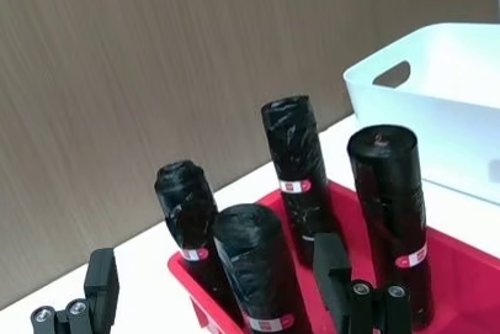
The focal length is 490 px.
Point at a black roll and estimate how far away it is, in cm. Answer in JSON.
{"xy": [255, 253], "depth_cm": 28.3}
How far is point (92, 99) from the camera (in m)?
0.542
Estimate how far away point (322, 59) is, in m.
0.678
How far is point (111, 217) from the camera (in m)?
0.577
